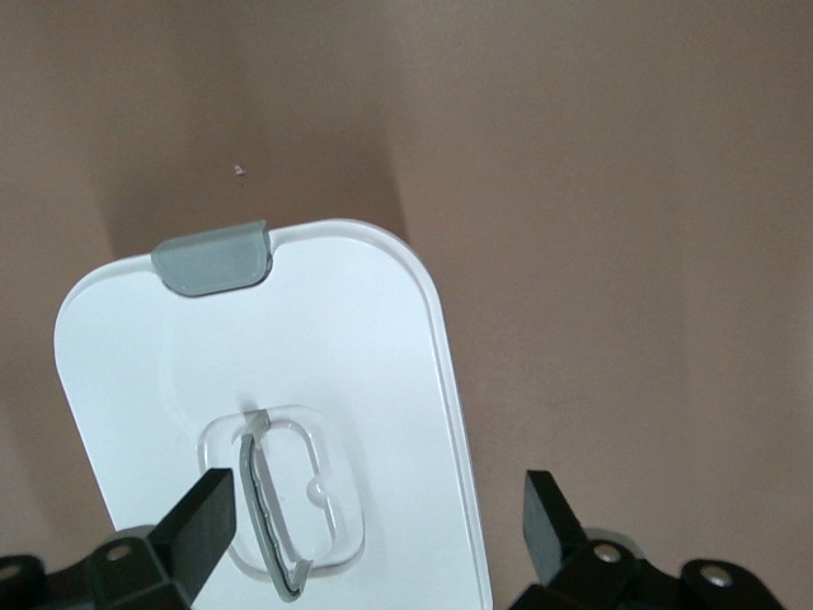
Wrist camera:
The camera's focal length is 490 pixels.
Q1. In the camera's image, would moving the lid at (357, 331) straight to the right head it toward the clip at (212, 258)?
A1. no

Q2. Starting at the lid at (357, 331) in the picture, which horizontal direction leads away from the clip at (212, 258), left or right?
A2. right

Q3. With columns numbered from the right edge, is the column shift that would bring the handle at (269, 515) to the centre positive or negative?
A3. negative

